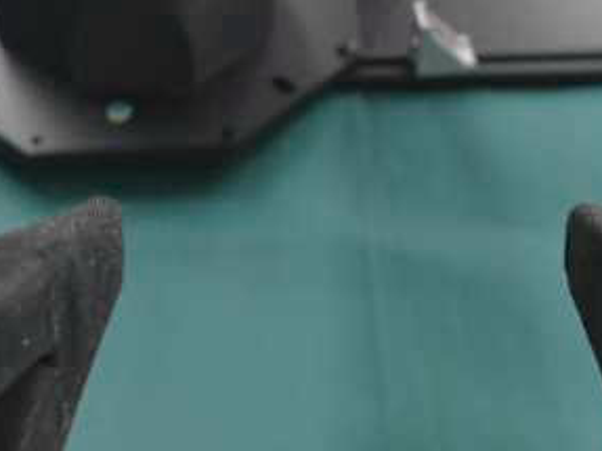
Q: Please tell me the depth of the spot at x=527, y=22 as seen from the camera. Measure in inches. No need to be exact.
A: Depth: 26in.
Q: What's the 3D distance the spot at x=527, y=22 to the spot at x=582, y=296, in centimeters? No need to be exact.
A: Looks like 52cm.
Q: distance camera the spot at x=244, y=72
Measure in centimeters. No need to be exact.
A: Approximately 59cm.
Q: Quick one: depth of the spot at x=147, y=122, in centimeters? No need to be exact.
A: Close to 57cm.
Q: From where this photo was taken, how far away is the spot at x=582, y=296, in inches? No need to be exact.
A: 6in, roughly.
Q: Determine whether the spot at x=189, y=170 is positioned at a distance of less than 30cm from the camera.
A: nope
